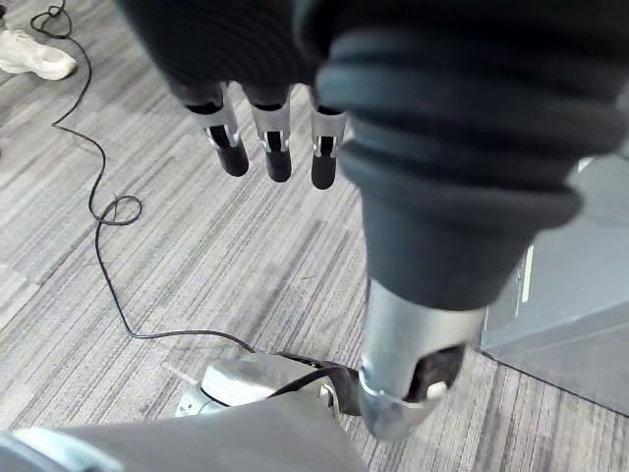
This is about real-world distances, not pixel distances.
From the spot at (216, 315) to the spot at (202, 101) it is 0.52m.
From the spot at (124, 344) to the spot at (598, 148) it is 0.65m.
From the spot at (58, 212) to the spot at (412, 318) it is 0.85m.
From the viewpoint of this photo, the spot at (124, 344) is 0.53m away.
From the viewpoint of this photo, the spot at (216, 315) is 0.55m away.
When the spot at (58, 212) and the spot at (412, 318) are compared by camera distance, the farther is the spot at (58, 212).
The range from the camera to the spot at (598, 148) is 0.05m.
